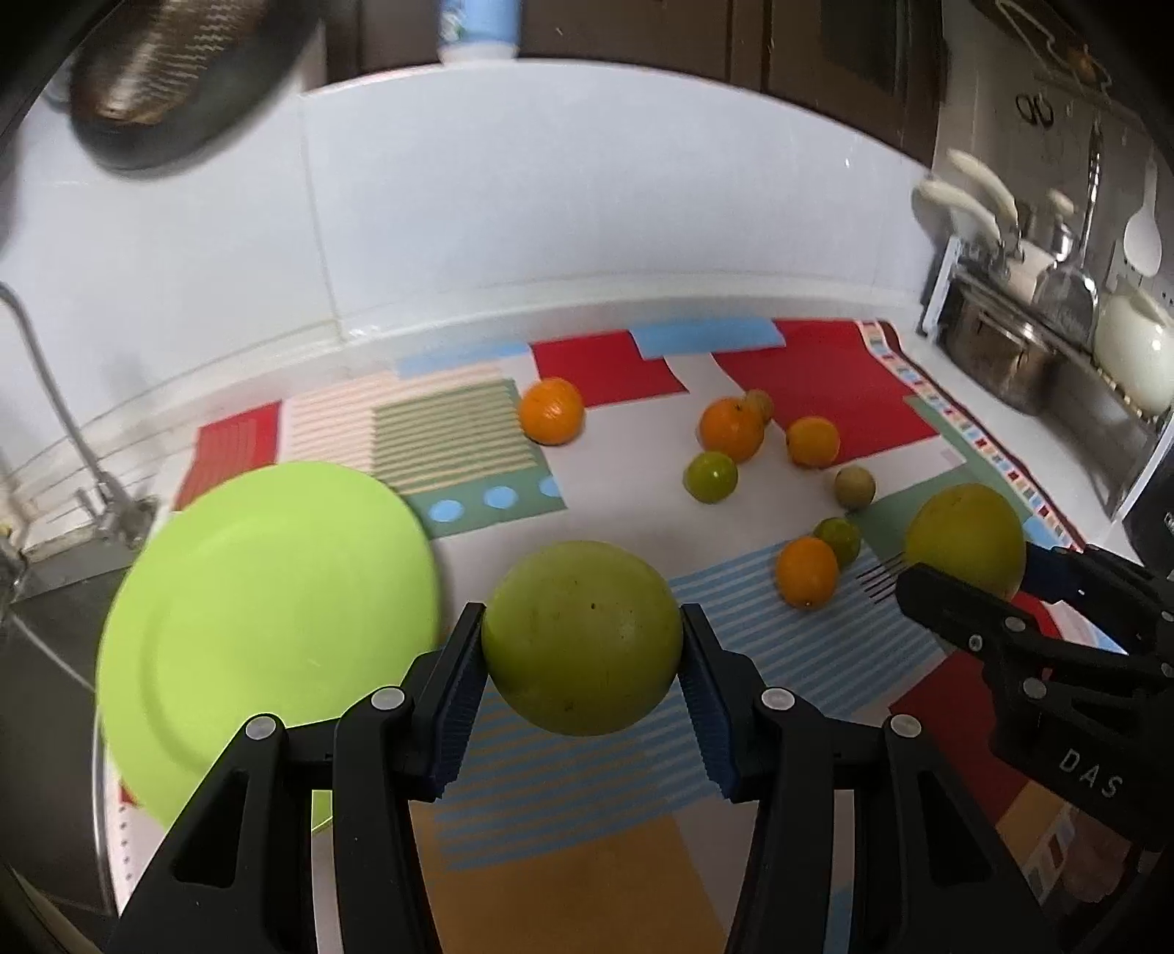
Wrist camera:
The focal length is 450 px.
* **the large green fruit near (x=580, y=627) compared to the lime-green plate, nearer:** large green fruit
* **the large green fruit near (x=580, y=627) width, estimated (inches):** 1.8
